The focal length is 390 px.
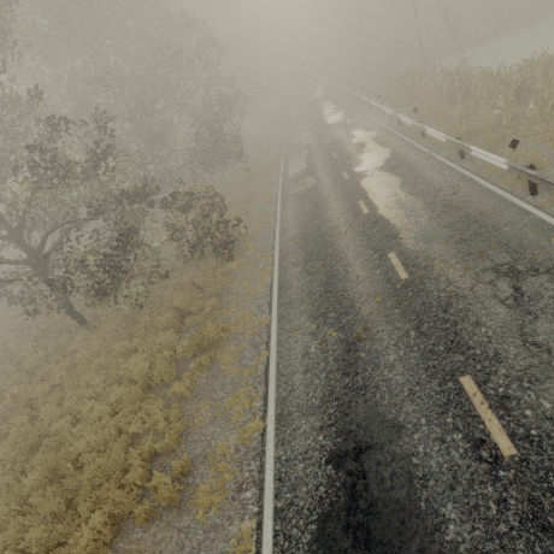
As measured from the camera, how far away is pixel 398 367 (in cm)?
688

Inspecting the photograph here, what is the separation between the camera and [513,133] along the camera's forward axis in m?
14.6

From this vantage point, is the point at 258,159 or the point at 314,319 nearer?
the point at 314,319

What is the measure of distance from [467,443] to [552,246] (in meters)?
5.23

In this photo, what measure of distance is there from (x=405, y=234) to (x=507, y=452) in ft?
24.2

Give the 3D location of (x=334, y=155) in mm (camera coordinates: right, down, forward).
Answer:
(3482, -7100, 23279)

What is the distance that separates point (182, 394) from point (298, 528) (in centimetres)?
509

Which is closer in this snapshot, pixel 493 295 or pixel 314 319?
pixel 493 295

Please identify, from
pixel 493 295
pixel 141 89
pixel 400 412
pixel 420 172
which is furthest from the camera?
pixel 141 89

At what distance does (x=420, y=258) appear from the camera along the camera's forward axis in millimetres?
9658

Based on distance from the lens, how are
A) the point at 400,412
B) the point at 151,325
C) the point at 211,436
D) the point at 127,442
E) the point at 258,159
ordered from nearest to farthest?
the point at 400,412, the point at 211,436, the point at 127,442, the point at 151,325, the point at 258,159

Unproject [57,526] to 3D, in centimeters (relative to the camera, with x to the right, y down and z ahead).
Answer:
(-419, 481, 740)

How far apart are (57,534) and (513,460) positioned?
27.2 feet

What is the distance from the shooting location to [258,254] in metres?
15.5

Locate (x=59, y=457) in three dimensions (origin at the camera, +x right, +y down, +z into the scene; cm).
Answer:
(-535, 449, 971)

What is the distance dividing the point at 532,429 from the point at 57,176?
45.3ft

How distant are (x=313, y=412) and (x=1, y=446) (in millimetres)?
10076

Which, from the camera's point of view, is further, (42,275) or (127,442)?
(42,275)

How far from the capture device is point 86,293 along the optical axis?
1394 centimetres

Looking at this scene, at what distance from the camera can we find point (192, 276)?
16.8m

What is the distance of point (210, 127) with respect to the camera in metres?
24.6

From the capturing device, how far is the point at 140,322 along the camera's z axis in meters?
15.2

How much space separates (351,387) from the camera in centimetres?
706
